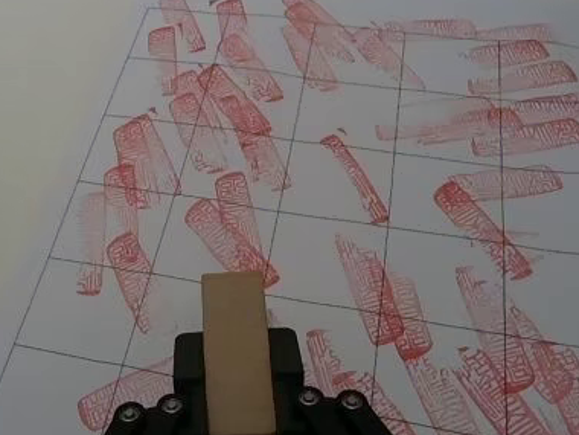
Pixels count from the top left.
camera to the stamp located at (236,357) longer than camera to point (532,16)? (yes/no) No
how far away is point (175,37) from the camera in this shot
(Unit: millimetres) 234 millimetres
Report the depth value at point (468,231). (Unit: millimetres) 198 millimetres
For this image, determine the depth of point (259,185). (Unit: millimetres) 205 millimetres
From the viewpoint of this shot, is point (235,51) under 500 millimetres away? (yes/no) Yes
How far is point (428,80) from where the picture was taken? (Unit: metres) 0.225 metres
